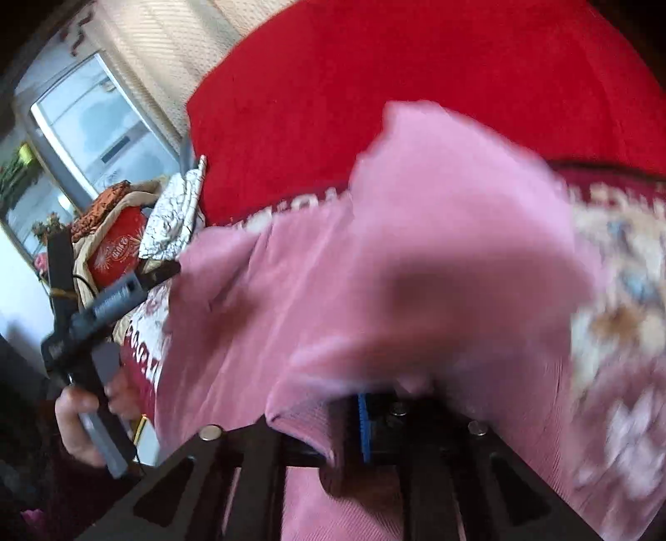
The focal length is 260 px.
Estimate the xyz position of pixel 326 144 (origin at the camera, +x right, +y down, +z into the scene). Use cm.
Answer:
(-2.0, -26.7, 40.3)

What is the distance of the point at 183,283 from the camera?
9.57 inches

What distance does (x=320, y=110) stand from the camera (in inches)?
15.24

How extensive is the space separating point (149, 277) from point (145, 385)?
255 mm

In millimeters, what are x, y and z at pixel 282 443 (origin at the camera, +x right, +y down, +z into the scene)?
(-17, 47, 68)

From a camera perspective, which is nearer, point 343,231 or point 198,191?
point 343,231

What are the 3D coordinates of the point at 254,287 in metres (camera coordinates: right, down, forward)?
(-0.086, -0.006, 0.256)

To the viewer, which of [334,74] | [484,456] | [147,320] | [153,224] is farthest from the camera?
[153,224]

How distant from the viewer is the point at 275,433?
0.071m

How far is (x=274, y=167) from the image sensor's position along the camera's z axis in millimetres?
487

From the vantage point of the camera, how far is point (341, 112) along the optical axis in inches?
14.48

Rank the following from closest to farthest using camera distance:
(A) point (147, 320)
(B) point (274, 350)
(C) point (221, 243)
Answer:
1. (B) point (274, 350)
2. (C) point (221, 243)
3. (A) point (147, 320)

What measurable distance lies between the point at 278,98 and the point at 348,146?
0.765 feet

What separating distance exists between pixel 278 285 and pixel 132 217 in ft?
2.684

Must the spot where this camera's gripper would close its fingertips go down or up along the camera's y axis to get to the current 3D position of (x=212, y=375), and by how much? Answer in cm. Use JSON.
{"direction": "down", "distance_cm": 3.9}

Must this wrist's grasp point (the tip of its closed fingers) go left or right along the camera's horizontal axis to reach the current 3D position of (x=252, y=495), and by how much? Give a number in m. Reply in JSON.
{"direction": "left", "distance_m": 0.022}

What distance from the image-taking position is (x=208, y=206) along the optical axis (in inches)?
26.77

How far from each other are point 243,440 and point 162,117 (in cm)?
150.8

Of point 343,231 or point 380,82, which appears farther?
point 380,82

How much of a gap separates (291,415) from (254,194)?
565mm

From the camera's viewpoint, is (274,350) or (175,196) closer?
(274,350)

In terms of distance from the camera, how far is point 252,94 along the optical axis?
46.2 cm

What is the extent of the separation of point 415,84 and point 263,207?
0.398 meters

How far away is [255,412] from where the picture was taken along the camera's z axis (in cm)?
16.3

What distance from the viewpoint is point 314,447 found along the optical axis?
6.9 cm

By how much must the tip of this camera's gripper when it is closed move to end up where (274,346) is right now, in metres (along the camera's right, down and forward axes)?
(-0.051, 0.005, 0.066)

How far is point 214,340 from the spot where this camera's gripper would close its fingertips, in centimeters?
15.6
